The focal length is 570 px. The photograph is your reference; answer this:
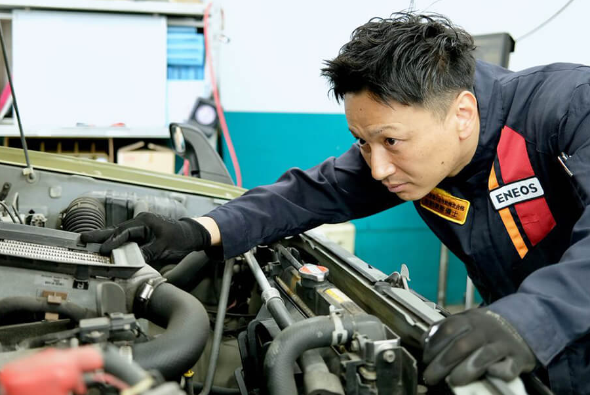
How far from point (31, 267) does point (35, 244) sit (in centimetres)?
14

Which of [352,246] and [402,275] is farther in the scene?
[352,246]

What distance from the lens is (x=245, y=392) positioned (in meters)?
1.16

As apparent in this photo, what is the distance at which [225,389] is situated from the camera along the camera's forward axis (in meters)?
1.24

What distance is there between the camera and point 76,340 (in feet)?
2.67

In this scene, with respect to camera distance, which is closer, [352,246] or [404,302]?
[404,302]

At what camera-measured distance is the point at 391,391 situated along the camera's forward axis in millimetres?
864

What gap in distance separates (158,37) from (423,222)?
1963mm

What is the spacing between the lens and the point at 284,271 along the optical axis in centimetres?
136

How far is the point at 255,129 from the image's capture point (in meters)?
3.48

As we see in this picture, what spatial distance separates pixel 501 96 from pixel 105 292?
0.94 meters

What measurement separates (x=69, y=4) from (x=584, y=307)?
124 inches

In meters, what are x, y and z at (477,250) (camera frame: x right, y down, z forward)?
(0.42, 0.12, 1.32)

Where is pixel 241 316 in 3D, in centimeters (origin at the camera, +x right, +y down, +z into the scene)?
(-14, 32, 151)

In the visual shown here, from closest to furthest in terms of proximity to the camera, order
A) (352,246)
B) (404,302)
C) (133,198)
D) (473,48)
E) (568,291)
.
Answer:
1. (568,291)
2. (404,302)
3. (473,48)
4. (133,198)
5. (352,246)

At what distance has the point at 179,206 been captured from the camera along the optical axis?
67.3 inches

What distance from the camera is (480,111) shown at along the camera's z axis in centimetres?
128

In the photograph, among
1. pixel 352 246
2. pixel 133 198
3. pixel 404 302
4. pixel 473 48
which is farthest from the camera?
pixel 352 246

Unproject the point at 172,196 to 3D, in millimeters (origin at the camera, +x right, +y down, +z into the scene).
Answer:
(-389, -3, 1782)

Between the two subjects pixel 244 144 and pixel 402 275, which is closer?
pixel 402 275

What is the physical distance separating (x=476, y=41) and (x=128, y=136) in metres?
2.01

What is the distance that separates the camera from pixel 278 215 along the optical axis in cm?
146

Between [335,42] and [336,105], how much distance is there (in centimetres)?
38
